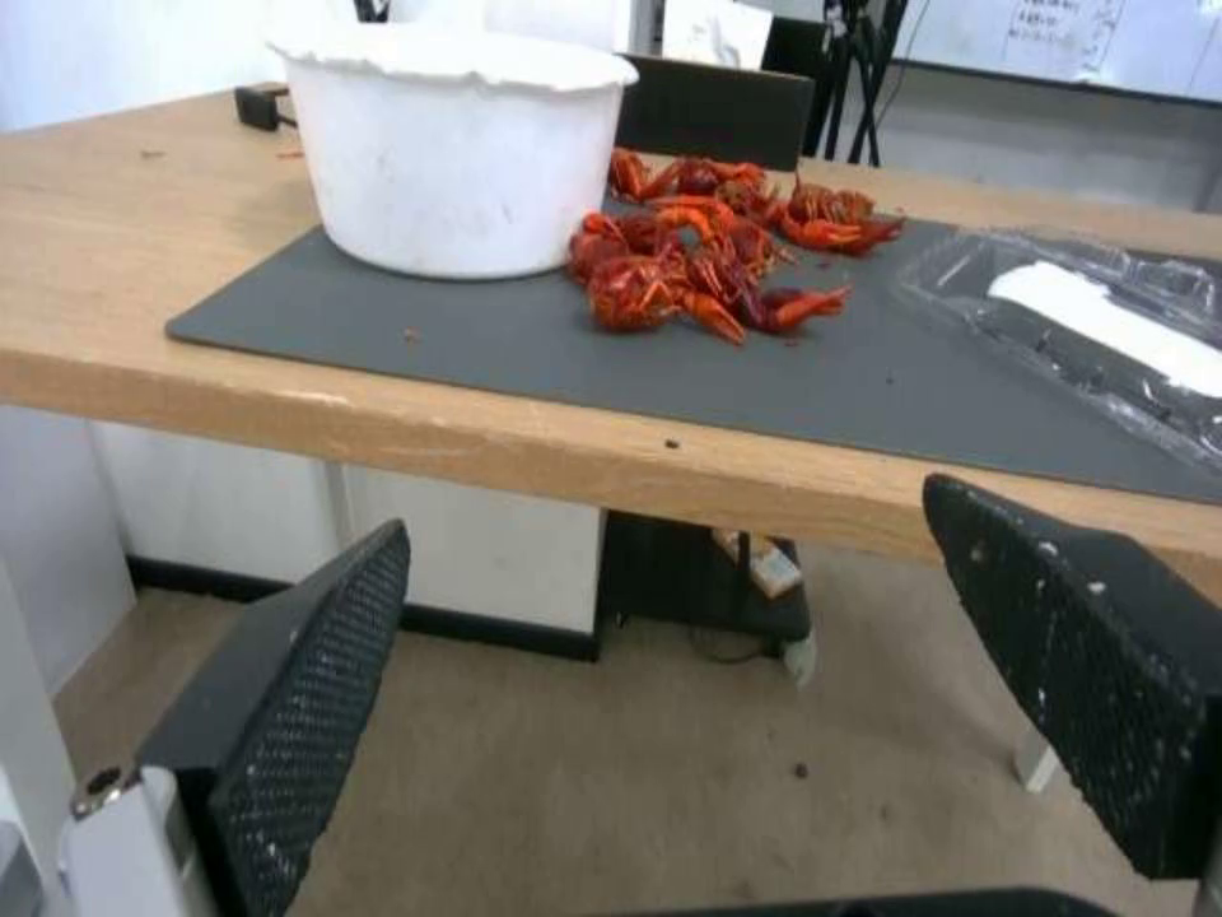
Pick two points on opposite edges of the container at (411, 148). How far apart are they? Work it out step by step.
Real span ≈ 17.7 cm
Endpoints: (301, 136), (606, 171)
Apparent span = √((606 - 301)² + (171 - 136)²) = 307 px
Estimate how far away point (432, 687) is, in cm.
114.1
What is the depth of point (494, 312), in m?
0.340
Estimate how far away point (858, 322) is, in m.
0.378
